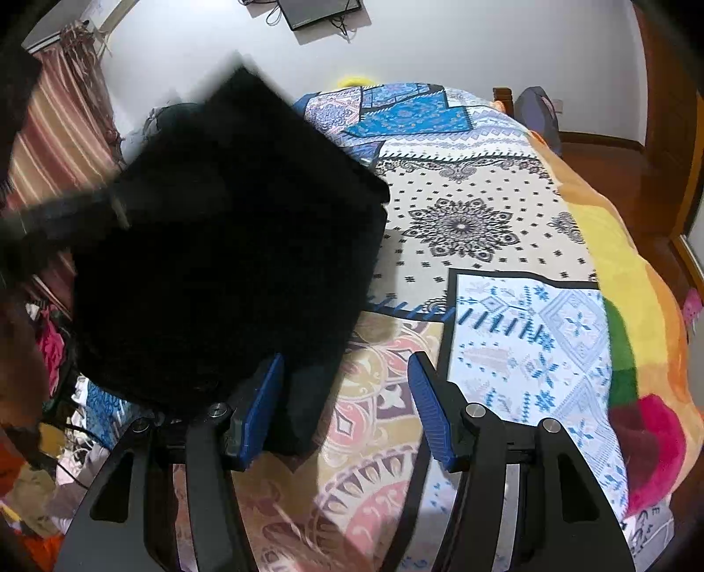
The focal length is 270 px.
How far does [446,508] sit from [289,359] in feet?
0.33

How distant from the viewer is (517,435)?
0.06 meters

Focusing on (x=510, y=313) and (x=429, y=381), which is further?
(x=510, y=313)

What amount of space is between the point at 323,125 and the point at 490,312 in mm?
655

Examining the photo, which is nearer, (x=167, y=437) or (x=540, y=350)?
(x=167, y=437)

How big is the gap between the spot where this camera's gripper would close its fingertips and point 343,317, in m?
0.03

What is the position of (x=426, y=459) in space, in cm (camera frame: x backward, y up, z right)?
(-9.7, -7.2, 3.5)

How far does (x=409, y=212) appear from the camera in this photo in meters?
0.26

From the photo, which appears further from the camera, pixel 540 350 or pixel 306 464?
pixel 540 350

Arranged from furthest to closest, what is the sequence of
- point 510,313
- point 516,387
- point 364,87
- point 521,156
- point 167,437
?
point 364,87, point 521,156, point 510,313, point 516,387, point 167,437

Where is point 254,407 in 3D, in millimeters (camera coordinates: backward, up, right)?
(-80, -38, -29)

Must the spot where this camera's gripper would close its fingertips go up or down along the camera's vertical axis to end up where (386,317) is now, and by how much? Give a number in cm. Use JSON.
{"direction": "up", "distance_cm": 2.2}

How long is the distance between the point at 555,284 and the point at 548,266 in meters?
0.02

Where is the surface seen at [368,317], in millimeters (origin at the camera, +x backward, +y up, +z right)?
(-158, -15, 14)

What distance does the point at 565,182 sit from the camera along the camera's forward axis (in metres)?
0.23

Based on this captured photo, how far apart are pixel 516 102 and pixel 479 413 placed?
172.1 centimetres

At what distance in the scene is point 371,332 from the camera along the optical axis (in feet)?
0.49

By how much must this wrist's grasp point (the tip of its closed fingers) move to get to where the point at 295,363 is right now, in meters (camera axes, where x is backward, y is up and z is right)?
(0.005, 0.003, -0.024)

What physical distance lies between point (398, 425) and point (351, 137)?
454 mm

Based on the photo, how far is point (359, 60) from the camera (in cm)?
108.2

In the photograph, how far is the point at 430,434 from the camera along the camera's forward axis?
0.08m

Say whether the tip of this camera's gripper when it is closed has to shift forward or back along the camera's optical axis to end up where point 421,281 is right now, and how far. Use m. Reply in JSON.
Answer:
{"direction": "forward", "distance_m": 0.051}

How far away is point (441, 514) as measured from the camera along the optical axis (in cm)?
7.8

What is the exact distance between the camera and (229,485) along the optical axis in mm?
51

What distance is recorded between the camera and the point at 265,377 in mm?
98

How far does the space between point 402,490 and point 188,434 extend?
0.08 meters

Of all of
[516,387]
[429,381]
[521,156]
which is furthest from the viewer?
[521,156]
